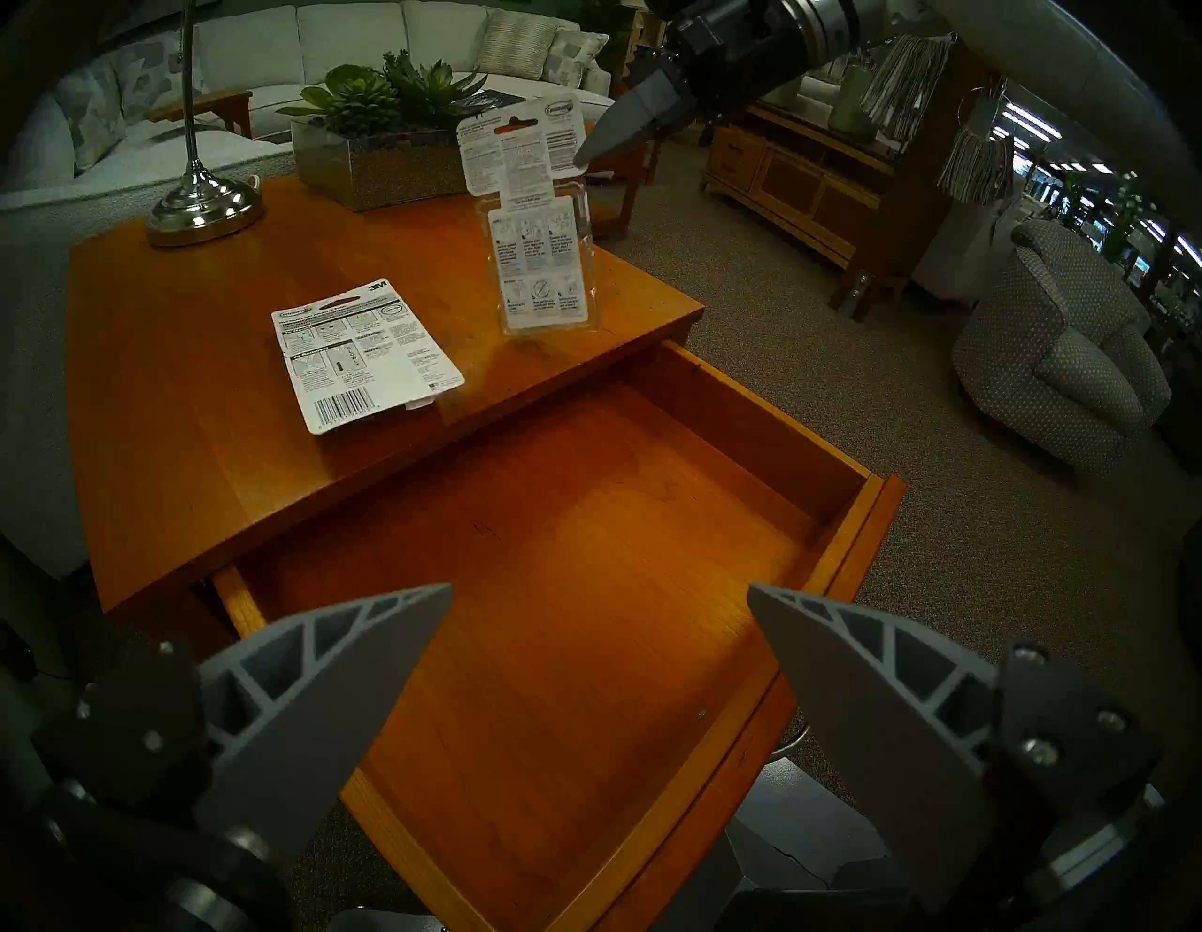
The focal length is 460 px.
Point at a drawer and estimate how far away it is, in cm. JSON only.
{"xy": [736, 153], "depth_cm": 282.4}
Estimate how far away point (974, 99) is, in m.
1.34
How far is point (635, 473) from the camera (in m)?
0.45
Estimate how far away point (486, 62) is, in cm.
251.1
